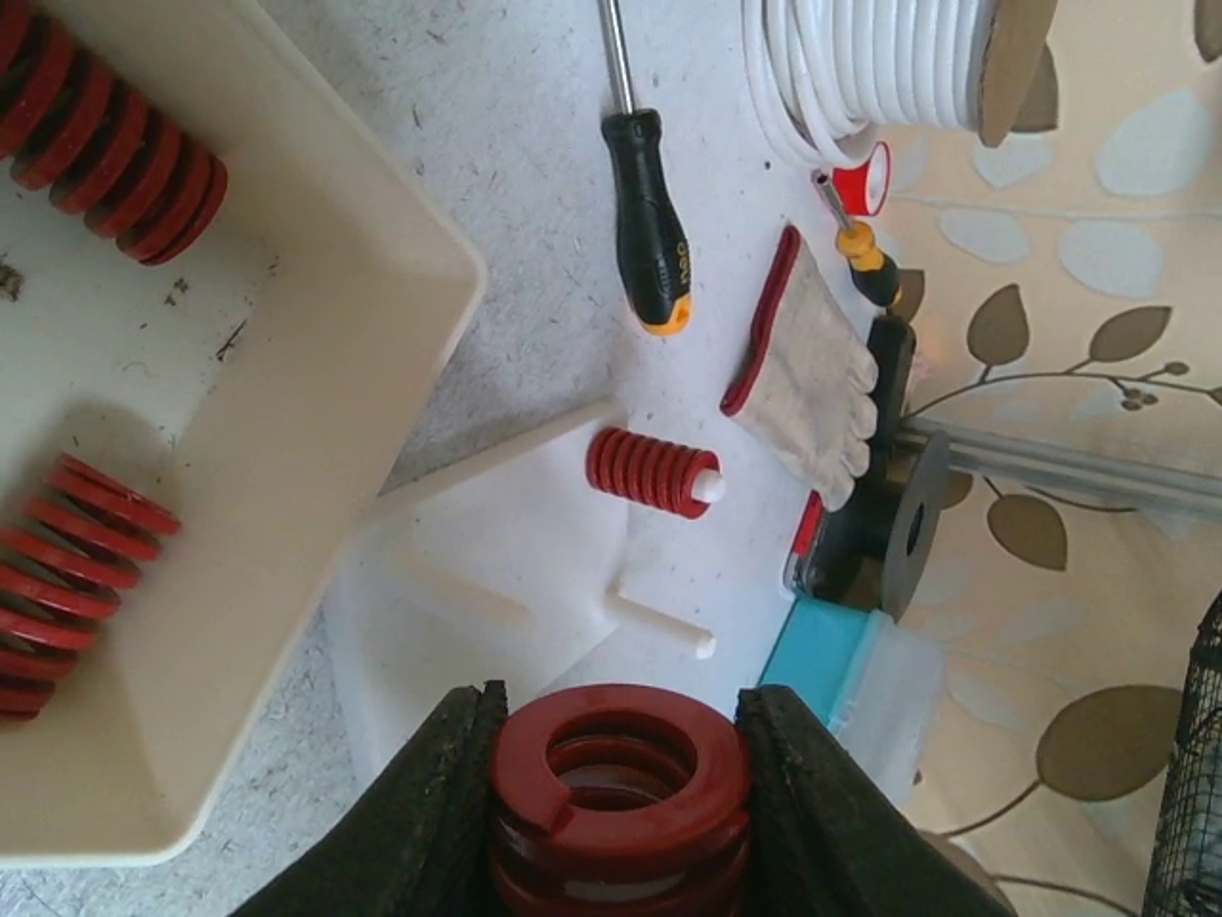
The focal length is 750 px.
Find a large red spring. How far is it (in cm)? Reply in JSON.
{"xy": [621, 782], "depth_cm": 9.4}
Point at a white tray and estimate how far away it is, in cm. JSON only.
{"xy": [354, 285], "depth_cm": 19.3}
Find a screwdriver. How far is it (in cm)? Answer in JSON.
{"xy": [652, 243], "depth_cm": 32.4}
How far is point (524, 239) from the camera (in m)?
0.290
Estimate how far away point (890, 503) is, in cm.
68.3
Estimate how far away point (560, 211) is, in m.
0.304
